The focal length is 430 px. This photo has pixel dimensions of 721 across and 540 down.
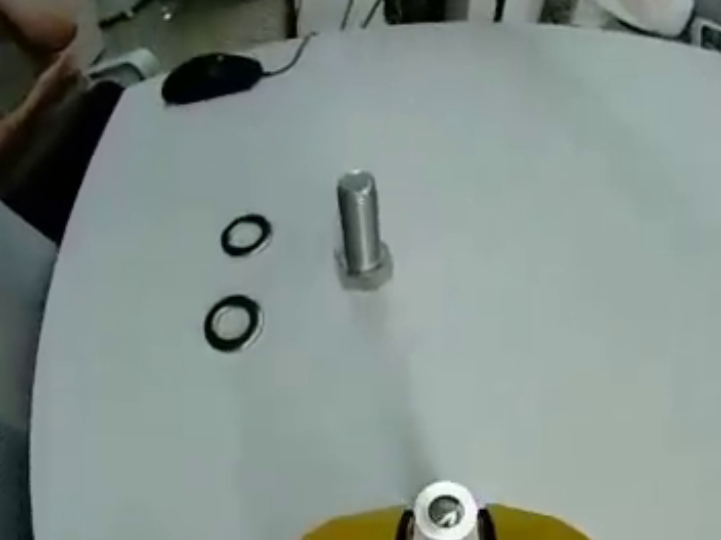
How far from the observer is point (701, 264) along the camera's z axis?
0.238m

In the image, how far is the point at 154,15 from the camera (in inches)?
121.41

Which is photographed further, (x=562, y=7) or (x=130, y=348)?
(x=562, y=7)

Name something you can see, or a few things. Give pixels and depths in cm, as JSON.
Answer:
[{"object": "mouse", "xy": [211, 78], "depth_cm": 39.5}, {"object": "white table", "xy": [668, 279], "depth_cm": 23.3}]

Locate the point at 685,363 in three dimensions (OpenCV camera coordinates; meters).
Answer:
(0.188, 0.051, 0.196)

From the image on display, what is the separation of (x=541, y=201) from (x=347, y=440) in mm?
205

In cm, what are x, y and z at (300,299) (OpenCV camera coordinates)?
(-3.5, 1.6, 24.5)

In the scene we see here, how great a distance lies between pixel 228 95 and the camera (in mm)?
407

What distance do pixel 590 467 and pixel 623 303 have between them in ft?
0.347

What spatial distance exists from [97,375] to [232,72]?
314 mm

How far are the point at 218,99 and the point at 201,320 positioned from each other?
10.46 inches

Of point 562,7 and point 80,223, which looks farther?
point 562,7

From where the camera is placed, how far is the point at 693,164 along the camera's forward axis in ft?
1.012

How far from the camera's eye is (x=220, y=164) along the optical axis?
0.332m

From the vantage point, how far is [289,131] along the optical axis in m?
0.350

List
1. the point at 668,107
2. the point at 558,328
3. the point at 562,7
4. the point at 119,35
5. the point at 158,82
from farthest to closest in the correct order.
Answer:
the point at 119,35 > the point at 562,7 > the point at 158,82 > the point at 668,107 > the point at 558,328

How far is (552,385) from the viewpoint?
0.653 ft

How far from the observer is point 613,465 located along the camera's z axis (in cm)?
16.9
